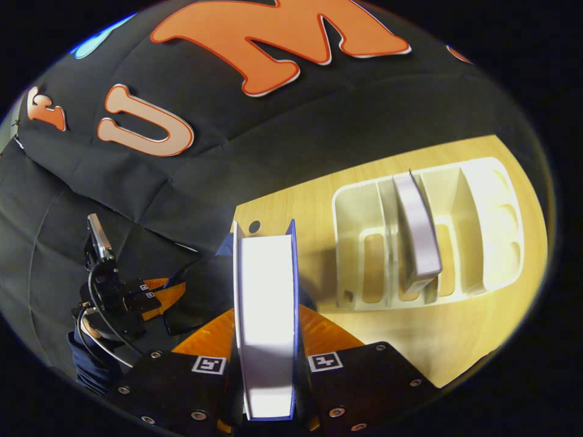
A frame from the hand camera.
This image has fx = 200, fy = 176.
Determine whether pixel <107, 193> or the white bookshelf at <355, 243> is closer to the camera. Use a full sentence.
When pixel <107, 193> and the white bookshelf at <355, 243> are compared by distance to the camera, the closer is the white bookshelf at <355, 243>.

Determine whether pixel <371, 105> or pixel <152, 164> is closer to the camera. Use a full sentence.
When pixel <371, 105> and pixel <152, 164> are compared by distance to the camera, the closer is pixel <371, 105>.

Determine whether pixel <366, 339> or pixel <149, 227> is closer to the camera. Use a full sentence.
When pixel <366, 339> and pixel <149, 227> are compared by distance to the camera, the closer is pixel <366, 339>.

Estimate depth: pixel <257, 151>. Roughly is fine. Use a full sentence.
The picture puts pixel <257, 151> at a depth of 51 centimetres.

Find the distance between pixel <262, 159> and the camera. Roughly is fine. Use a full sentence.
The estimated depth of pixel <262, 159> from the camera is 55 centimetres.

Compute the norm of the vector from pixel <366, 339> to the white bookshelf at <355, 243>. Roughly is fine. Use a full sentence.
The vector from pixel <366, 339> to the white bookshelf at <355, 243> has a length of 26 centimetres.

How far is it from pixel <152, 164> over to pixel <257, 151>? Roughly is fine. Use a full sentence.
The actual distance between pixel <152, 164> and pixel <257, 151> is close to 38 centimetres.

